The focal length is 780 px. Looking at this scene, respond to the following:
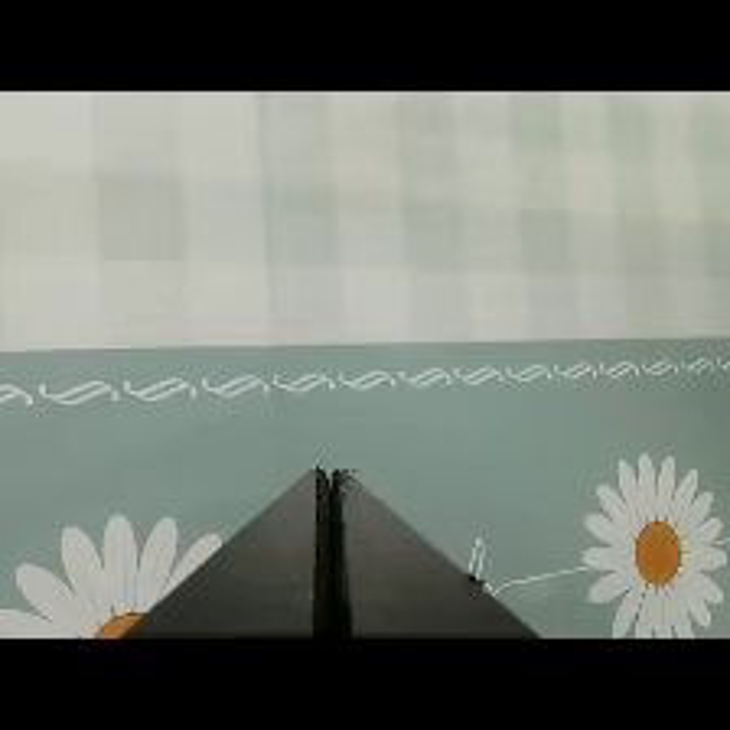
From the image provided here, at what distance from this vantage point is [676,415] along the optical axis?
0.48 metres

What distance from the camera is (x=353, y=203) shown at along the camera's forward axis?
0.39 meters

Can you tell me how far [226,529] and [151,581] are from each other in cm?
3.9

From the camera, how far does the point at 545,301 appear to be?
443 mm

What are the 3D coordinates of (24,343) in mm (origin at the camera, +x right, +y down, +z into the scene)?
(-127, -14, 315)

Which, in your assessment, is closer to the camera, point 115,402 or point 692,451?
point 115,402

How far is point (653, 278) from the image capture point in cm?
48.4

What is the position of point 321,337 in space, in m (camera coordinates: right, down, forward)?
(-0.009, -0.019, 0.376)

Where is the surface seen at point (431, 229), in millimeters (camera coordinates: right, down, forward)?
(48, -78, 411)

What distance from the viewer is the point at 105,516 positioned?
322mm

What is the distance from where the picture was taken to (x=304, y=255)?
0.38 m

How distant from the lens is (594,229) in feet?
1.53

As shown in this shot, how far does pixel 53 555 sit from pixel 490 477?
0.719 ft

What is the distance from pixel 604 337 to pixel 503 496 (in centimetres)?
12.0

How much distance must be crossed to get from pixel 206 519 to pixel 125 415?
0.06 m

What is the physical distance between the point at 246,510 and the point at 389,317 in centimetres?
12.0

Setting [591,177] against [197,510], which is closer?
[197,510]

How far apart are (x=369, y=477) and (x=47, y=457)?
0.487 feet

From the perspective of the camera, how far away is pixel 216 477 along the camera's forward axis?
346 mm

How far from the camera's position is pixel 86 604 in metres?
0.32
